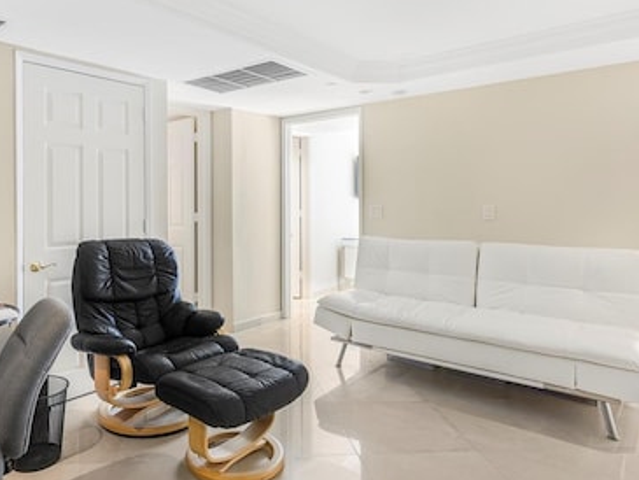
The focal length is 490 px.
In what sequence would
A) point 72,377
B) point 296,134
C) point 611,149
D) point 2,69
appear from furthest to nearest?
point 296,134 → point 611,149 → point 72,377 → point 2,69

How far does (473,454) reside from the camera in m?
2.80

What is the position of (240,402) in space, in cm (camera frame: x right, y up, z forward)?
(-37, -72, 222)

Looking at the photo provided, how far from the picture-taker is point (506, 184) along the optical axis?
419 cm

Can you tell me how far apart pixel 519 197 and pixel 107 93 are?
10.8 ft

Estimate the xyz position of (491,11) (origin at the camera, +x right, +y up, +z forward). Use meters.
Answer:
(1.00, 1.37, 2.97)

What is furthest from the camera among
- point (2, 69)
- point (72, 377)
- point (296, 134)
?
point (296, 134)

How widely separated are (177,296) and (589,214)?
10.1ft

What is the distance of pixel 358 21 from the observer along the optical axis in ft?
9.99

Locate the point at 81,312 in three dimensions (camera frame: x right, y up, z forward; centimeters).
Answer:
(-146, -44, 282)

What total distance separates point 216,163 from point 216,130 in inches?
13.7

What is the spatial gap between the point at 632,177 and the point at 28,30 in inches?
162

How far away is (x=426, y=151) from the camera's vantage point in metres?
4.52

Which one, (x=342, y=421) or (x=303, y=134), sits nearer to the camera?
(x=342, y=421)

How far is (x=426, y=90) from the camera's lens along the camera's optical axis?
14.2ft

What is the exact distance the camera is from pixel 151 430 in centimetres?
276

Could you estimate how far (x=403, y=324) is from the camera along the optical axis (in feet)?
11.7

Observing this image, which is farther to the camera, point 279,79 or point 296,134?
point 296,134

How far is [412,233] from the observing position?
4.63 meters

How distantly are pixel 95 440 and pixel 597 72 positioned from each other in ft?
13.8

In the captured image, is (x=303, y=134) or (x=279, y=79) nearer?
(x=279, y=79)

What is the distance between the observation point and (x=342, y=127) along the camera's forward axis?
5.92 meters

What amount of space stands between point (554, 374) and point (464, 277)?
1.04 m
